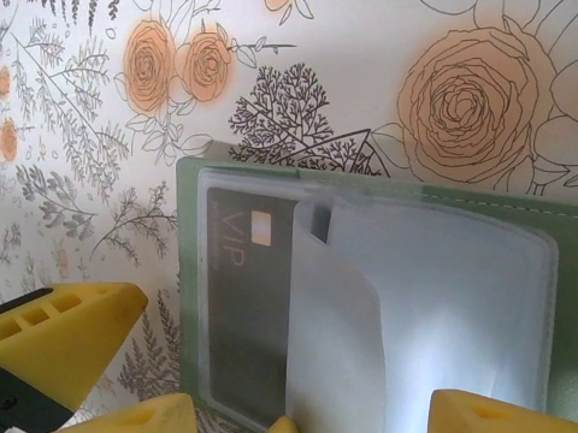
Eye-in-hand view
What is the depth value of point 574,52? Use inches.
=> About 4 inches.
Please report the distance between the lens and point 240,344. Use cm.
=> About 17 centimetres.
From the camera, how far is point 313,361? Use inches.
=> About 5 inches.
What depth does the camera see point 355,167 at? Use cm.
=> About 14 centimetres.
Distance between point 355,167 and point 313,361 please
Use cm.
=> About 6 centimetres.
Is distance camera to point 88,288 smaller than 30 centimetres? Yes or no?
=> Yes.
